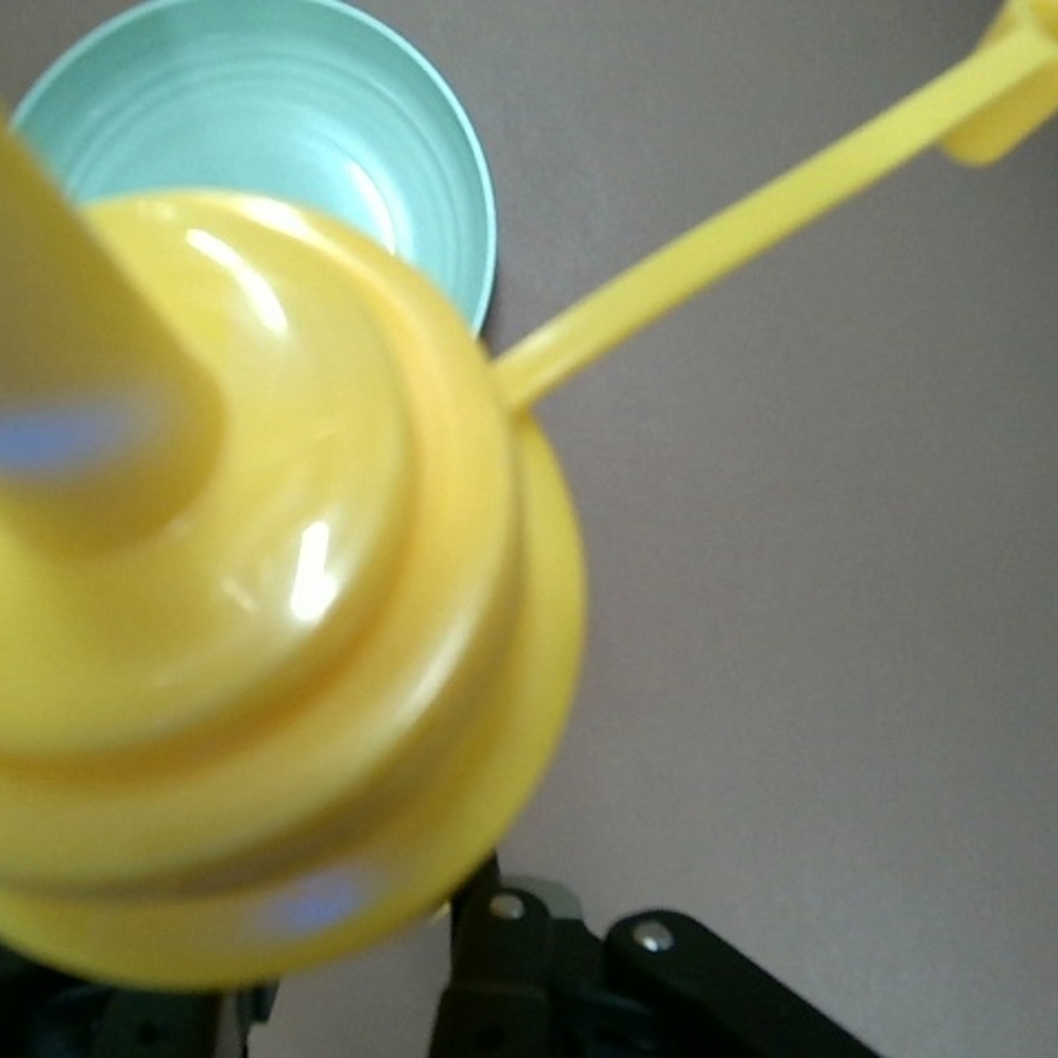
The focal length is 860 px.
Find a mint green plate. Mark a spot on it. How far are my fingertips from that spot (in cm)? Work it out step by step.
Where the fingertips would meet: pixel (378, 843), depth ≈ 16.4 cm
Mint green plate: pixel (294, 100), depth ≈ 33.0 cm
Ahead = object depth − fingertip depth = 33.0 − 16.4 = 16.6 cm
Right of the fingertips ≈ -4.4 cm
Down from the fingertips ≈ -22.8 cm
Distance = √(ahead² + right² + down²) = √(16.6² + (-4.4)² + (-22.8)²) = 28.5 cm
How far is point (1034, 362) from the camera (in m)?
0.305
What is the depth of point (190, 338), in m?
0.077
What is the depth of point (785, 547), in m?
0.311
